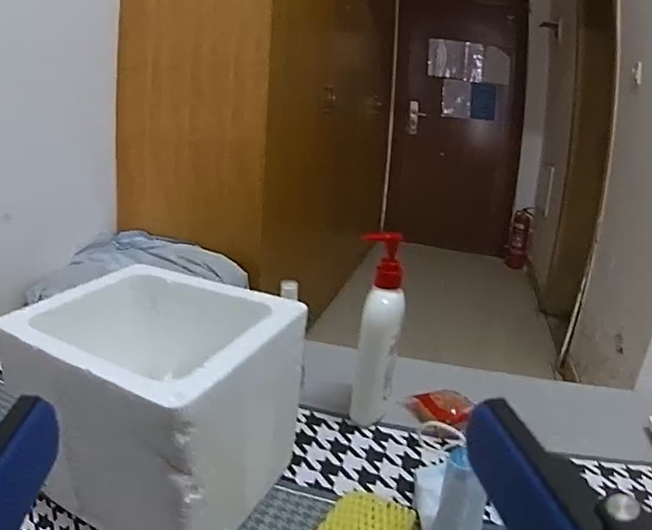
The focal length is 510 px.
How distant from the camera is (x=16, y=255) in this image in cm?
129.8

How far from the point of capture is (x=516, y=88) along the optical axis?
3.496m

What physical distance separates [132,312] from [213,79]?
127.0cm

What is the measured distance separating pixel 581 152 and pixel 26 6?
2669 millimetres

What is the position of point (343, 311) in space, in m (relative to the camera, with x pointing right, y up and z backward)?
(0.096, -0.248, -2.678)

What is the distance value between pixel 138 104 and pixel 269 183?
1.815 ft

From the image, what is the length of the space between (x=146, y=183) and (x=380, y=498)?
1.548m

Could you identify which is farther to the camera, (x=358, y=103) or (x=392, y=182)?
(x=392, y=182)

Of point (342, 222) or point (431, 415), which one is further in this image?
point (342, 222)

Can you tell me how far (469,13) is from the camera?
3430 millimetres

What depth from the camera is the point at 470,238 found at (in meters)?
3.919

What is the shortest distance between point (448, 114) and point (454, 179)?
0.506m

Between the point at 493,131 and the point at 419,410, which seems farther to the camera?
the point at 493,131

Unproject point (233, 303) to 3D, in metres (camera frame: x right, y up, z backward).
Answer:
(-0.076, -0.032, -0.409)

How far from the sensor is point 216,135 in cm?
157.1

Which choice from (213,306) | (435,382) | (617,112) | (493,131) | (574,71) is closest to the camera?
(213,306)

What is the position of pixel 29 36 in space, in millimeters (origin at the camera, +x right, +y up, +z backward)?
(-843, 671, -1167)

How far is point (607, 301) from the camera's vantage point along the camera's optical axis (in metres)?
1.730

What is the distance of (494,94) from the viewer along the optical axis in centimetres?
356.2

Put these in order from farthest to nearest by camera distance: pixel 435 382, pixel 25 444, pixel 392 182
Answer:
pixel 392 182 → pixel 435 382 → pixel 25 444

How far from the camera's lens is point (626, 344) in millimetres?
1441

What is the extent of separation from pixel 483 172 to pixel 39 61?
326.7 centimetres

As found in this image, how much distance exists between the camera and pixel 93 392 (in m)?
0.270
